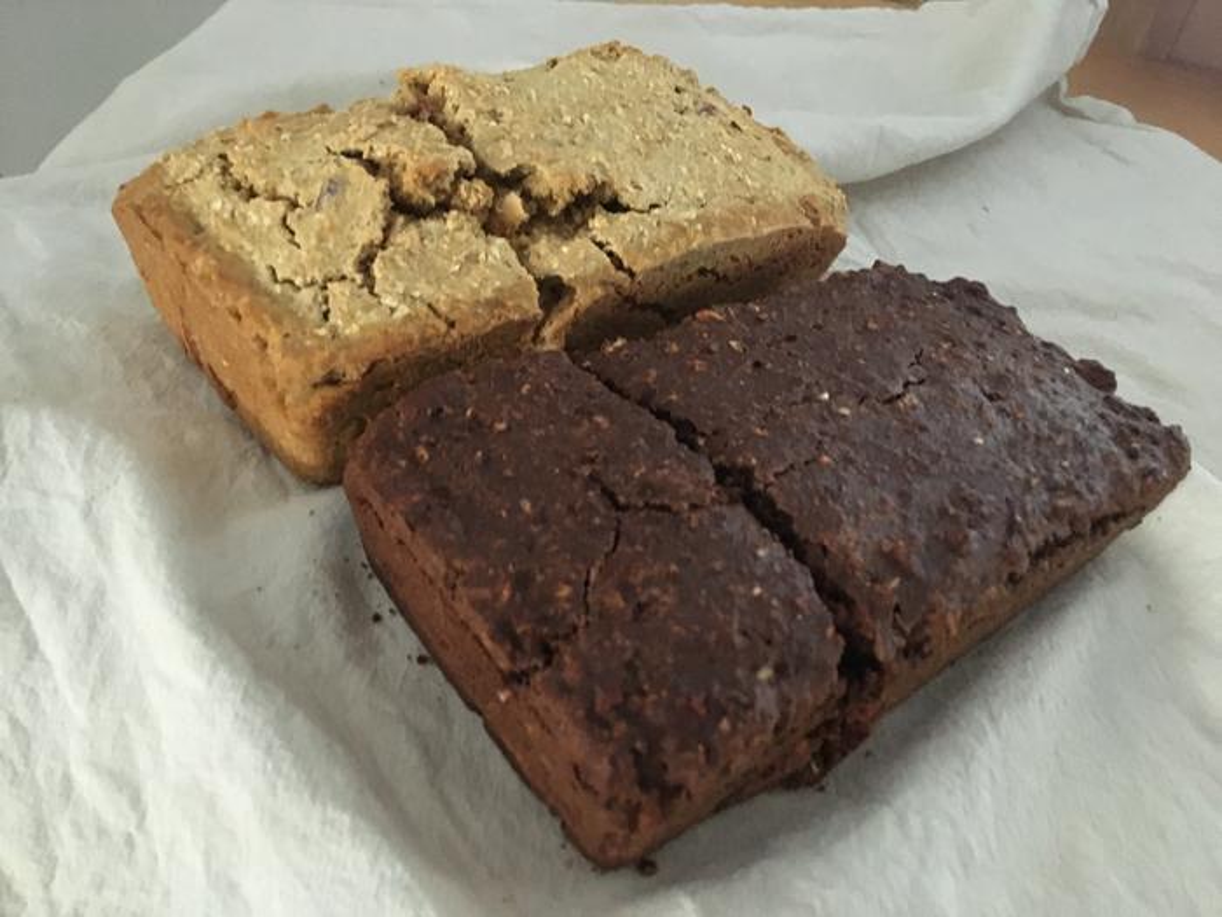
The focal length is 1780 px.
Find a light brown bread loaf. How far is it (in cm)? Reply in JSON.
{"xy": [459, 233], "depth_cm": 48.0}
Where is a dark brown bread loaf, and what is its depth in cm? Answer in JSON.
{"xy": [744, 531], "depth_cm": 42.0}
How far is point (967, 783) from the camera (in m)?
0.44
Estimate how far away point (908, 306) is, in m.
0.49
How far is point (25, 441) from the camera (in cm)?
47.1
